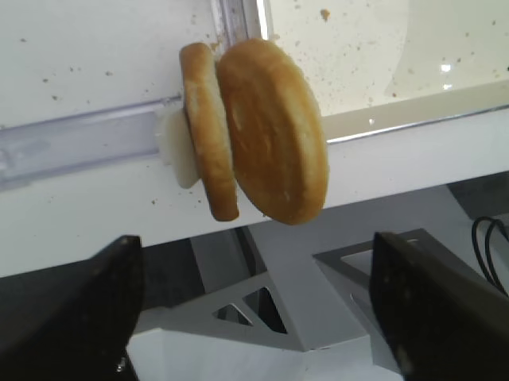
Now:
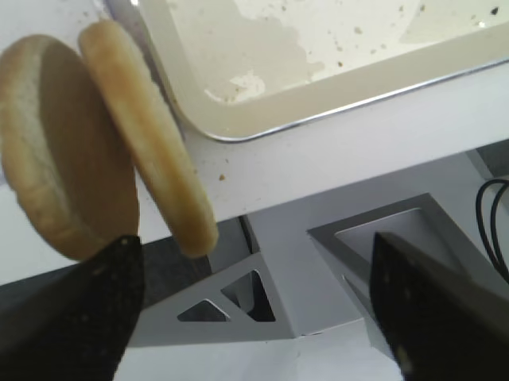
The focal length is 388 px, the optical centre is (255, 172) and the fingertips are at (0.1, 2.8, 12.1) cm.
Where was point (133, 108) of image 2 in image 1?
[298, 95]
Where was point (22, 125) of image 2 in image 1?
[212, 100]
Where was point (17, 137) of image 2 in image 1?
[209, 108]
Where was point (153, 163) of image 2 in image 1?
[306, 134]
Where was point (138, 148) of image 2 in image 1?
[297, 122]
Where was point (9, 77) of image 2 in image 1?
[200, 67]
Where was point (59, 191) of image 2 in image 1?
[229, 152]
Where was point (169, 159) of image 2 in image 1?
[318, 132]
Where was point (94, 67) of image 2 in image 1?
[265, 65]
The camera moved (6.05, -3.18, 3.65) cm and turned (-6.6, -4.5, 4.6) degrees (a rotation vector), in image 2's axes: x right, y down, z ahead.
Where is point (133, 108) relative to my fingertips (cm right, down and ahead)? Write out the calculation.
Same point in image 1: (298, 95)
Lens distortion: small
Without the rotation = (298, 95) rotated by (6.6, 4.5, -4.6) degrees = (323, 41)
Disparity in x = 323 - 133 = 190 px
Pixels from centre = 323 - 255 = 68 px
Depth = (focal length · move right - pixels from centre · move ahead) / disparity = (388 · 6.05 - 68 · 3.65) / 190 = (2347.4 - 248.2) / 190 = 2099.2 / 190 = 11.0 cm
Right of the camera = (x - centre x) · depth / focal length = (133 - 255) · 11.0 / 388 = -3.5 cm
Down from the camera = (y - centre y) · depth / focal length = (108 - 172) · 11.0 / 388 = -1.8 cm
From the fingertips = (right, down, depth) - fingertips = (-3.5, -1.8, 11.0) - (0.1, 2.8, 12.1) = (-3.6, -4.6, -1.1) cm
Would the fingertips close on that exact spot? no
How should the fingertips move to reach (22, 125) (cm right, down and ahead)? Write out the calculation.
Same point in image 1: (212, 100)
Lens distortion: small
Without the rotation = (212, 100) rotated by (6.6, 4.5, -4.6) degrees = (234, 56)
Disparity in x = 234 - 22 = 212 px
Pixels from centre = 234 - 255 = -21 px
Depth = (focal length · move right - pixels from centre · move ahead) / disparity = (388 · 6.05 - (-21) · 3.65) / 212 = (2347.4 - (-76.65)) / 212 = 2424.05 / 212 = 11.4 cm
Right of the camera = (x - centre x) · depth / focal length = (22 - 255) · 11.4 / 388 = -6.8 cm
Down from the camera = (y - centre y) · depth / focal length = (125 - 172) · 11.4 / 388 = -1.4 cm
From the fingertips = (right, down, depth) - fingertips = (-6.8, -1.4, 11.4) - (0.1, 2.8, 12.1) = (-6.9, -4.2, -0.7) cm
Would the fingertips close on that exact spot? no
